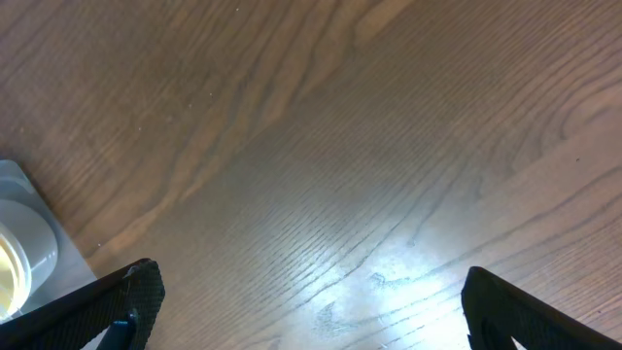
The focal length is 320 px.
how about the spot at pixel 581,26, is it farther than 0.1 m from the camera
yes
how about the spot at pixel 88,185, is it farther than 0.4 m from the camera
no
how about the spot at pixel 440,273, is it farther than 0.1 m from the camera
yes
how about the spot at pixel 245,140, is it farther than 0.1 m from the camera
yes
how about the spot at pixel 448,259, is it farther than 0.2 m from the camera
yes
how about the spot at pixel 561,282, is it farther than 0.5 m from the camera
no
